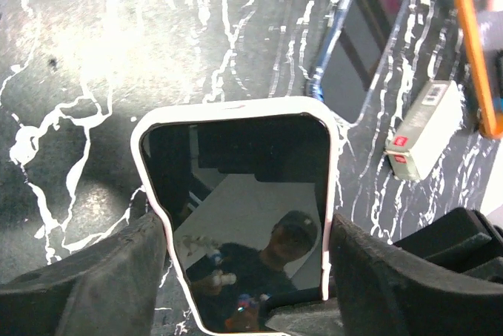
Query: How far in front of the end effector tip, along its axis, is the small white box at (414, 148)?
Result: 17.0 centimeters
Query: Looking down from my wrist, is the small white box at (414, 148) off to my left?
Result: No
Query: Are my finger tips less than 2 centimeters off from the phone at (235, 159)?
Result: No
